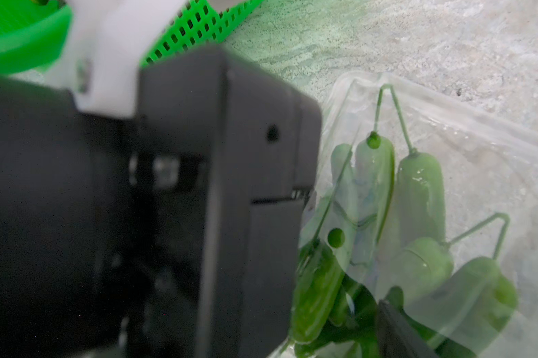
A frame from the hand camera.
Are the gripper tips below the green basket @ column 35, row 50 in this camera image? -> Yes.
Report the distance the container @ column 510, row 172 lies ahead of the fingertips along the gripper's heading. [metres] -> 0.097 metres ahead.
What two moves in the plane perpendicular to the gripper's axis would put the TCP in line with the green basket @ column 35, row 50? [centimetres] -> Shift 11.0 centimetres to the left and 9.1 centimetres up.
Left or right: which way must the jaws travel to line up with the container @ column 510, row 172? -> It's right for the container @ column 510, row 172.
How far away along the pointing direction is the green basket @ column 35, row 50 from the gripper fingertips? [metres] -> Approximately 0.044 metres.
